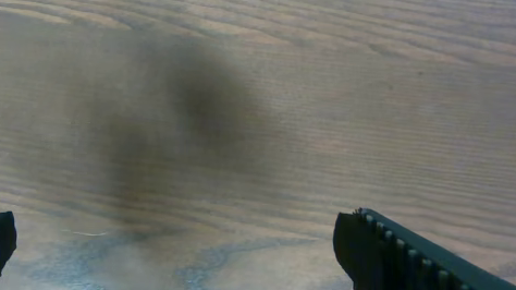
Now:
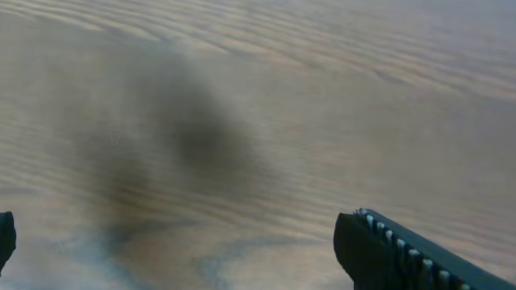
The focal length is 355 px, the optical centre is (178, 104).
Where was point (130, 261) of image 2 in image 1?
[108, 278]
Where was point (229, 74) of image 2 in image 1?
[207, 61]
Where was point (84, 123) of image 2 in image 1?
[51, 129]
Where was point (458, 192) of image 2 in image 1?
[461, 174]
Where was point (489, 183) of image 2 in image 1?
[494, 162]
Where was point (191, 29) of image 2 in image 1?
[164, 13]
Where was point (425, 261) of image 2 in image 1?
on the gripper
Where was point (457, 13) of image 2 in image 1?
out of view
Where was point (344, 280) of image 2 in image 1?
[339, 281]
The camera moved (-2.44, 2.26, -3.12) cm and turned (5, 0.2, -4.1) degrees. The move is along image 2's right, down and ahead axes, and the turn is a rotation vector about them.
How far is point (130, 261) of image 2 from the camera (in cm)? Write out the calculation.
Match in image 1: (108, 278)
Lens distortion: small
With the camera's turn undone = (108, 278) rotated by (-5, -0.2, 4.1) degrees = (89, 312)
Shift in y = 312 - 261 = 51 px
Pixels from centre = 312 - 104 = 208 px
Depth = (focal length · move down - pixels from centre · move ahead) / shift = (355 · 2.26 - 208 · (-3.12)) / 51 = (802.3 - (-648.96)) / 51 = 1451.26 / 51 = 28.5 cm
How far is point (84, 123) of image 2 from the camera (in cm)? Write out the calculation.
Match in image 1: (51, 129)
Lens distortion: small
With the camera's turn undone = (51, 129) rotated by (-5, -0.2, 4.1) degrees = (46, 151)
Shift in x = 46 - 84 = -38 px
Pixels from centre = 46 - 178 = -132 px
Depth = (focal length · move right - pixels from centre · move ahead) / shift = (355 · (-2.44) - (-132) · (-3.12)) / (-38) = (-866.2 - 411.84) / (-38) = -1278.04 / (-38) = 33.6 cm
